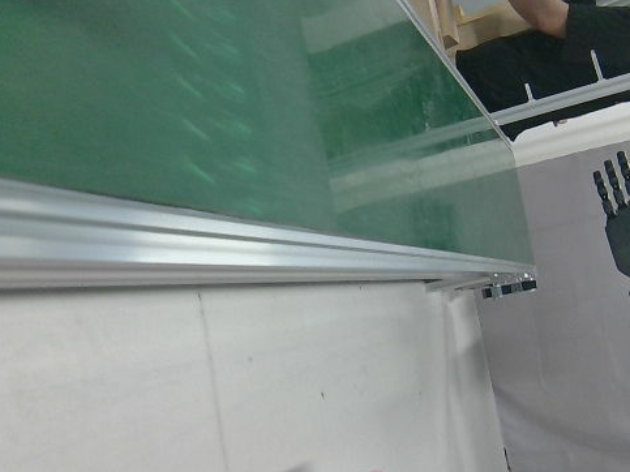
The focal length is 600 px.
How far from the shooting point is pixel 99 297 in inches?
17.27

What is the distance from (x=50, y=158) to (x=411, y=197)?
1.201 feet

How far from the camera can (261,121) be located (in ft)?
0.945

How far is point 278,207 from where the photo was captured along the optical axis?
0.286m

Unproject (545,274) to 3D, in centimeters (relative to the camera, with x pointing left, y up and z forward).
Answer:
(-58.0, -9.6, 148.7)

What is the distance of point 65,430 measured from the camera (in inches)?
15.30

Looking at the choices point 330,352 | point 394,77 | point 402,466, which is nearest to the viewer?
point 394,77

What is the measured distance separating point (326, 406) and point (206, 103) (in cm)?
53.3

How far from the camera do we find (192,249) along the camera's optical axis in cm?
21.8

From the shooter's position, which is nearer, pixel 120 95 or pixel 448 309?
pixel 120 95

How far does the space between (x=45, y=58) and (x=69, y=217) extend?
46 millimetres

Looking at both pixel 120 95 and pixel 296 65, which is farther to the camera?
pixel 296 65

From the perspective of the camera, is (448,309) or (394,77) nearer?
(394,77)

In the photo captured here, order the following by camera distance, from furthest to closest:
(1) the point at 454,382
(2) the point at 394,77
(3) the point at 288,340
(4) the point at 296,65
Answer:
(1) the point at 454,382
(3) the point at 288,340
(2) the point at 394,77
(4) the point at 296,65

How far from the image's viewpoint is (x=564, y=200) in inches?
58.29

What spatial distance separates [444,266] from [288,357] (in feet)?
0.687

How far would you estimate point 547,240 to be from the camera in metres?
1.491

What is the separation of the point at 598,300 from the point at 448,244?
101.6cm

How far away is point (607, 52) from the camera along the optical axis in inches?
62.89

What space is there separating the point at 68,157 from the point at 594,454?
1557 millimetres

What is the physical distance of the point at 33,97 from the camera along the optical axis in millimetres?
170

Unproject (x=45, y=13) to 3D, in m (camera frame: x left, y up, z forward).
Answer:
(0.078, 0.064, 0.181)

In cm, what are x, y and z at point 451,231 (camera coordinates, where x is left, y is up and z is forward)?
(-14.1, 0.5, 61.7)
